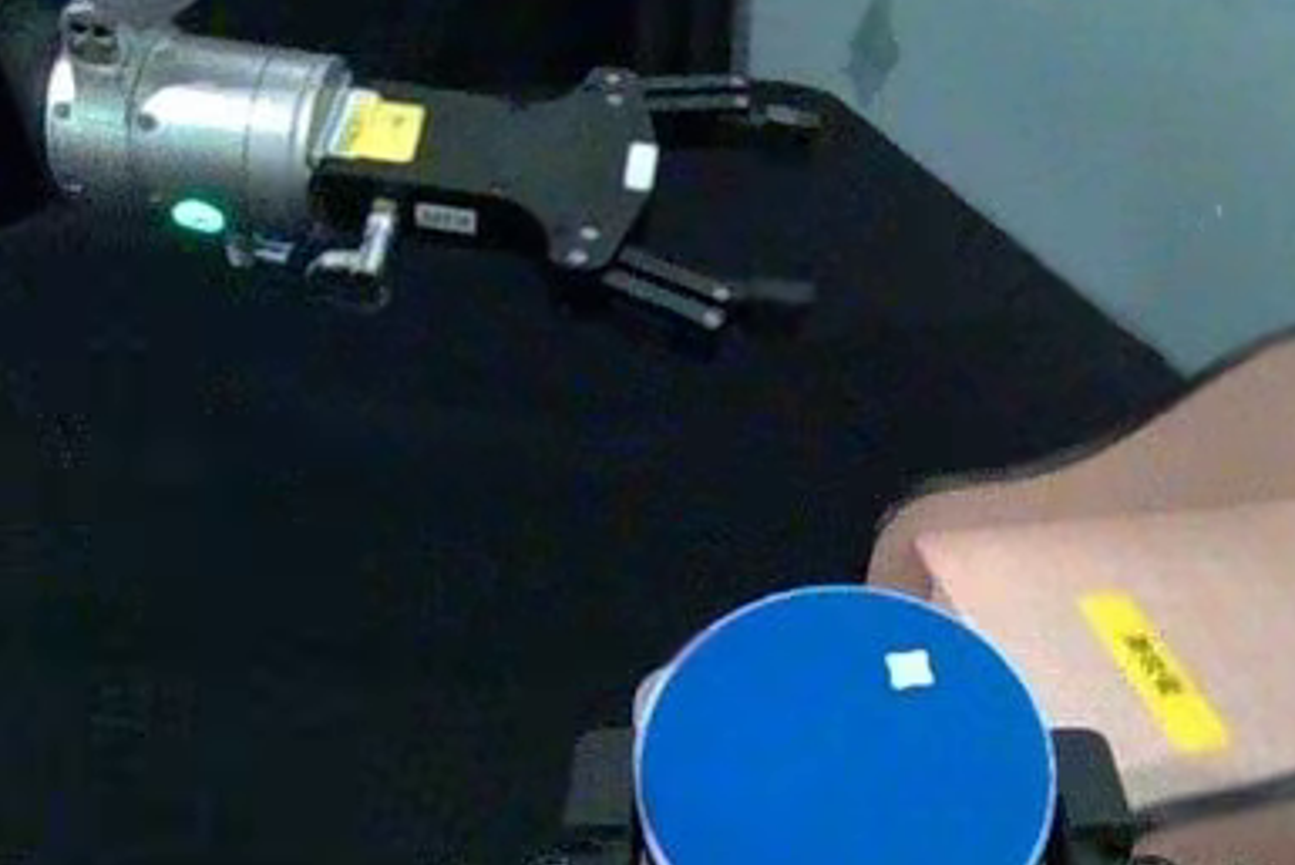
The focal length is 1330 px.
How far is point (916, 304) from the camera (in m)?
0.65
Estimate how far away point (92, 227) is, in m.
0.63
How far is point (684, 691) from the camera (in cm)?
15.0
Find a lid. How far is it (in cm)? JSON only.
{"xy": [845, 755], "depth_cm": 14.4}
